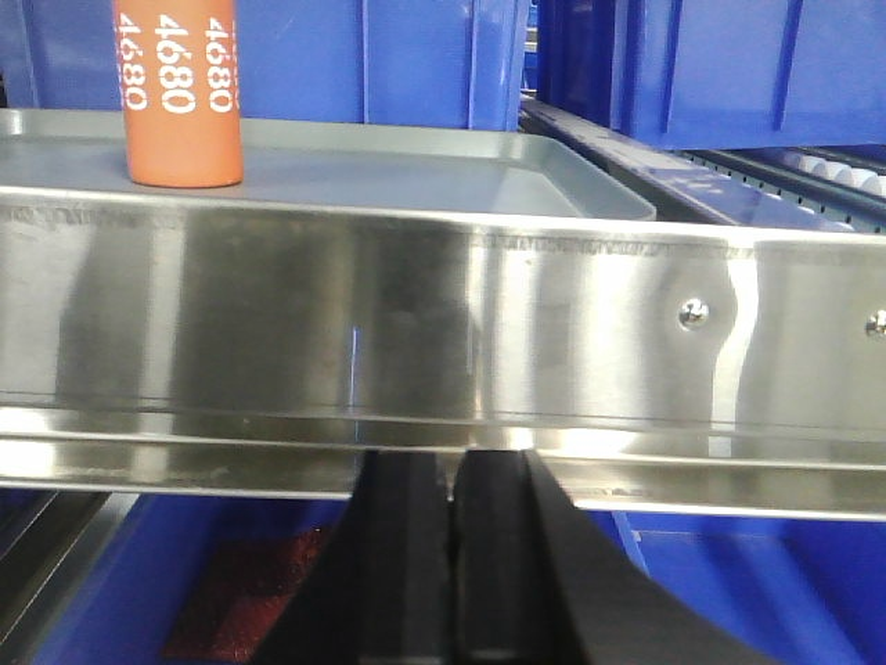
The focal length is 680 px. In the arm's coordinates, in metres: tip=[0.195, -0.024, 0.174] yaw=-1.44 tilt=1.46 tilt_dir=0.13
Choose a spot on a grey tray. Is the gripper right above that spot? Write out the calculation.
Grey tray: at (554, 172)
Spot straight below the gripper: (443, 480)
Error right in the picture ≈ 0.069 m
Error up in the picture ≈ 0.292 m
Picture right, in the arm's axes = (cos(yaw), sin(yaw)) = (cos(-1.44), sin(-1.44)) = (0.130, -0.991)
Picture up, in the arm's axes = (-sin(yaw), cos(yaw)) = (0.991, 0.130)
Move = error right × picture right + error up × picture up = 0.069 × (0.130, -0.991) + 0.292 × (0.991, 0.130) = (0.298, -0.030) m
Goal = tip + move = (0.195, -0.024) + (0.298, -0.030) = (0.493, -0.054) m
Length of the move = √(0.298² + (-0.030)²) = 0.300 m
Lined up (within 0.02 m)? 0.300 ≥ 0.02, so no
